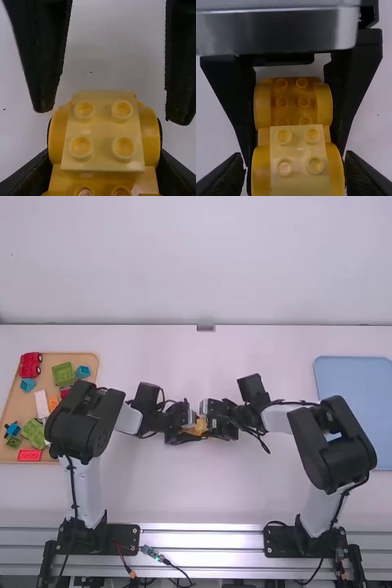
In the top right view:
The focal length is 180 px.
### Sideways adjustment for the yellow taxi chassis seen at x=292, y=104 (centimetres)? Format: JSON Count right as positive.
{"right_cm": -0.1}

### How far does the hand need to go straight ahead to be even with the yellow taxi chassis seen at x=292, y=104 (centimetres)? Format: JSON
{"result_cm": 4.1}

### As the gripper's camera sees it, which way, up or down, to aim at the yellow taxi chassis seen at x=292, y=104? Format: JSON
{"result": "up"}

